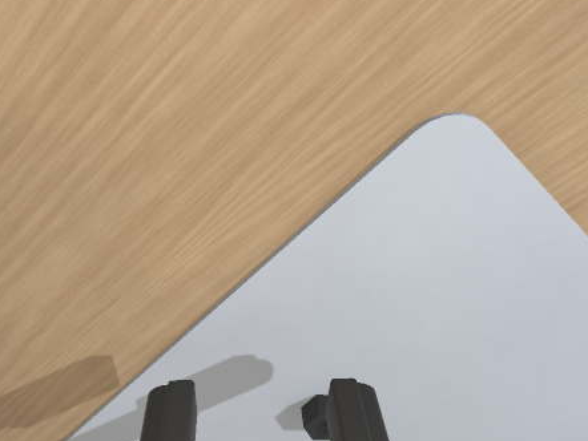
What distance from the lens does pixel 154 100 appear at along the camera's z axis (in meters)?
0.106

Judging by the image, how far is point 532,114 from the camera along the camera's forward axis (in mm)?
120

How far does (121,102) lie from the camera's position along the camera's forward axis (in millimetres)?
105

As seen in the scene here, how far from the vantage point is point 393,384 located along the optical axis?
0.569 ft

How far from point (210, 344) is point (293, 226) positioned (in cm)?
5.4

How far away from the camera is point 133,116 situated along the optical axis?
108 mm

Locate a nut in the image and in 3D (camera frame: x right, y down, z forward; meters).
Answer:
(314, 416), at (0.007, 0.071, 0.167)

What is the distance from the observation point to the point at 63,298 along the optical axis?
13.7 centimetres

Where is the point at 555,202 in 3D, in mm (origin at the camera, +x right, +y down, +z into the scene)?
(72, -5, 134)

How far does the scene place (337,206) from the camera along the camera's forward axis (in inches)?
4.99

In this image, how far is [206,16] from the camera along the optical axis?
9.7 centimetres

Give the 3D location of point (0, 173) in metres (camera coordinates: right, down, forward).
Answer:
(-0.077, -0.012, 0.112)
